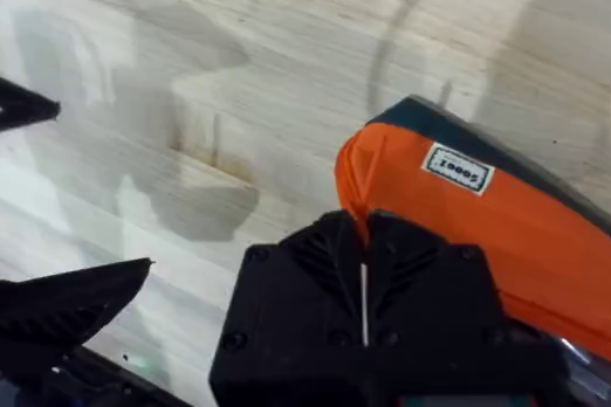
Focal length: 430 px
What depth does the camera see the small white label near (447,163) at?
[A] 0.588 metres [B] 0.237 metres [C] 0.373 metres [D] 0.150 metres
[B]
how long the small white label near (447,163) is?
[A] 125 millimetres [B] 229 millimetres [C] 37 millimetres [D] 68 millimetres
[C]
